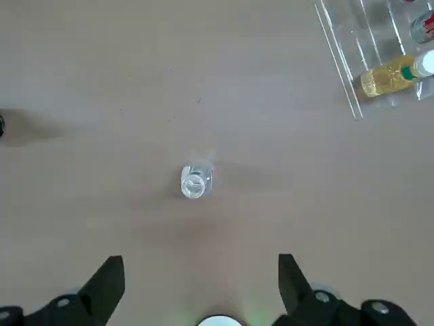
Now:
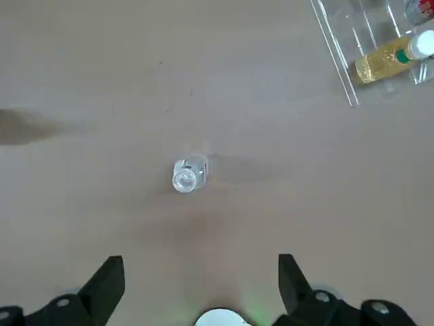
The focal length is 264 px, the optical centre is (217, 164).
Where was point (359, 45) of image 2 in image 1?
[363, 60]
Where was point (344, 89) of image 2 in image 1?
[348, 102]
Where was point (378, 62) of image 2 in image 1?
[383, 78]
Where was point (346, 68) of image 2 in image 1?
[351, 82]
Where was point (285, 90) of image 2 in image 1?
[291, 101]
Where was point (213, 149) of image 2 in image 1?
[219, 156]
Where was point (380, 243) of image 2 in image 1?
[379, 254]
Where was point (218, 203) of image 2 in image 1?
[221, 209]
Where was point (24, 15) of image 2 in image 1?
[36, 18]
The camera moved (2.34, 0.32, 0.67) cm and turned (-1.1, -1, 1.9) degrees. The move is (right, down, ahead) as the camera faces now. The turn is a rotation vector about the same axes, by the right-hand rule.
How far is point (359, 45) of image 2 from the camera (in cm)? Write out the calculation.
Match in image 1: (363, 60)
Lens distortion: small
Corrected for the turn = (363, 60) rotated by (1.1, 1, -1.9) degrees = (367, 48)
Shift in x = 367 - 359 = 8 px, too small to triangulate
Estimated depth ≈ 59.1 cm
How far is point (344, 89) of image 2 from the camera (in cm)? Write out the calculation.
Match in image 1: (348, 102)
Lens distortion: small
Corrected for the turn = (348, 102) rotated by (1.1, 1, -1.9) degrees = (352, 92)
Shift in x = 352 - 344 = 8 px, too small to triangulate
Estimated depth ≈ 60.6 cm
